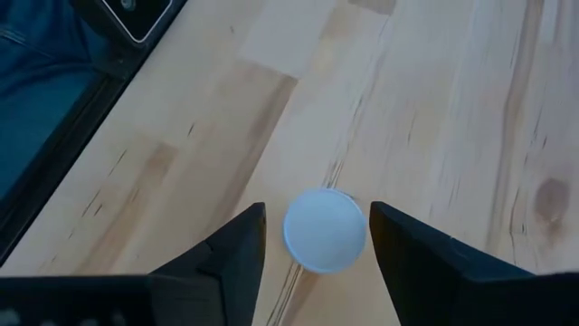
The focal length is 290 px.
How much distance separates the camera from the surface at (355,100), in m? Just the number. 0.171
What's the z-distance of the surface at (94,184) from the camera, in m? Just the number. 0.154
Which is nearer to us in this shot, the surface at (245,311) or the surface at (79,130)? surface at (245,311)
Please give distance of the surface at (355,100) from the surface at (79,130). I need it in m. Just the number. 0.158
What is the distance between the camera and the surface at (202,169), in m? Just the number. 0.156
